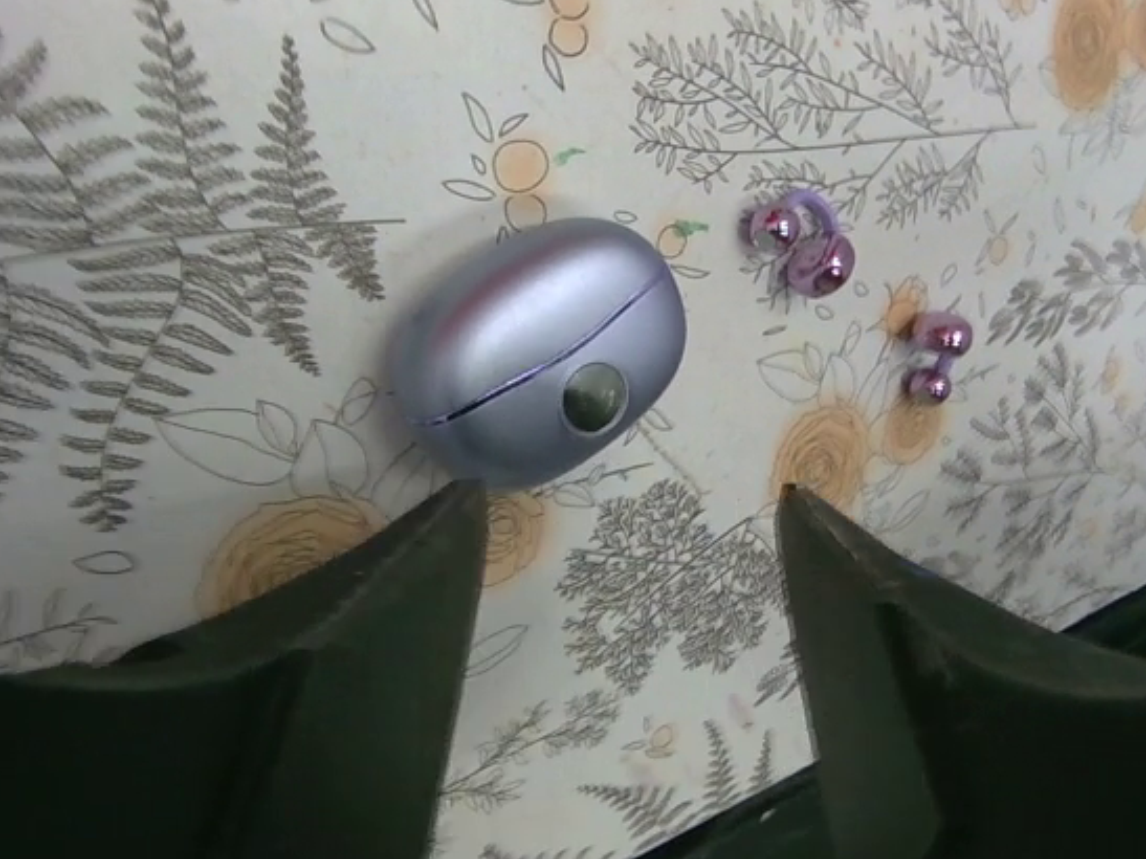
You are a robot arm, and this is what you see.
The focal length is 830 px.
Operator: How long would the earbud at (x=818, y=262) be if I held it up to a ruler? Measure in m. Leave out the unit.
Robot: 0.027
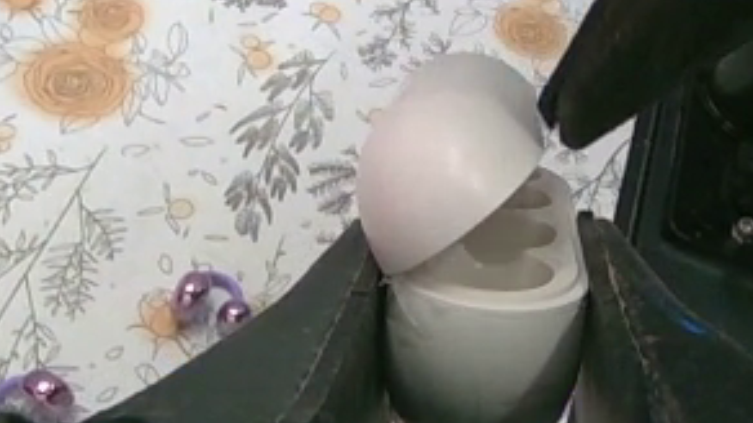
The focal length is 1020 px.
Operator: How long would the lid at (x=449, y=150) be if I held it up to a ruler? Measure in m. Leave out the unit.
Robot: 0.027
